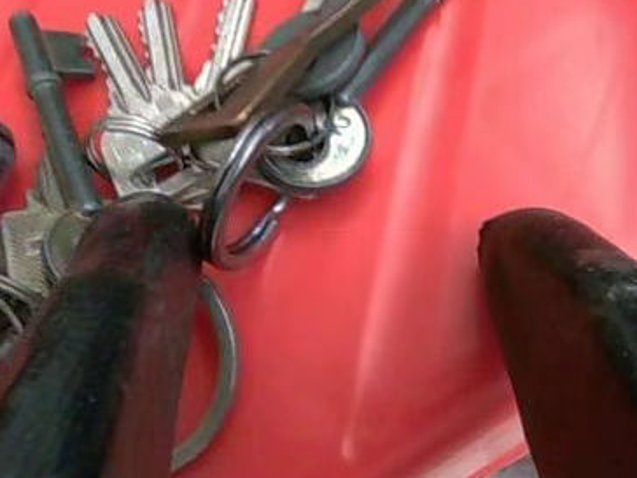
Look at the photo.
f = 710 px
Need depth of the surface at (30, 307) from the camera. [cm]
roughly 11.2 cm

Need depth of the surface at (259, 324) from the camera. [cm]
roughly 10.7 cm

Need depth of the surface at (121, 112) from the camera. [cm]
roughly 12.3 cm

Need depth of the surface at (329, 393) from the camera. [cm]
roughly 10.3 cm

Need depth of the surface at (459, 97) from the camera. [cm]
roughly 11.9 cm

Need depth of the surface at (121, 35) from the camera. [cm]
roughly 12.9 cm

